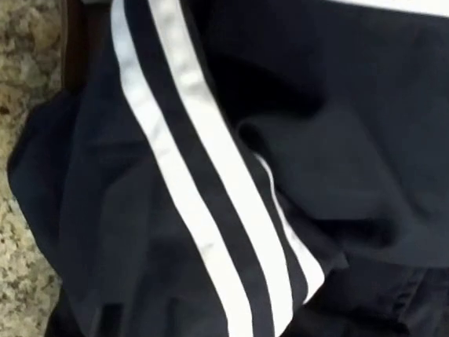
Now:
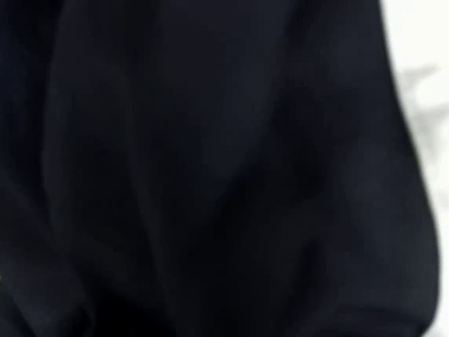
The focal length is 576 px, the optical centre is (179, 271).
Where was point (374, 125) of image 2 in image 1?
[188, 254]
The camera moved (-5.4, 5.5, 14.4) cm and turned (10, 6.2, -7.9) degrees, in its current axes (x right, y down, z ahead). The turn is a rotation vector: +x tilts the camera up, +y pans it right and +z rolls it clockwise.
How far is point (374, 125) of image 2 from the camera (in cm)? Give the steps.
Match in image 1: (188, 254)
Lens distortion: small
With the camera's turn undone = (188, 254) rotated by (-10, -6.2, 7.9) degrees = (121, 352)
Parallax in x = 121 - 374 = -253 px
Pixels from centre = 121 - 179 = -58 px
Depth = (focal length * move right - pixels from centre * move ahead) / parallax = (576 * (-5.4) - (-58) * 14.4) / (-253) = (-3110.4 - (-835.2)) / (-253) = -2275.2 / (-253) = 9.0 cm
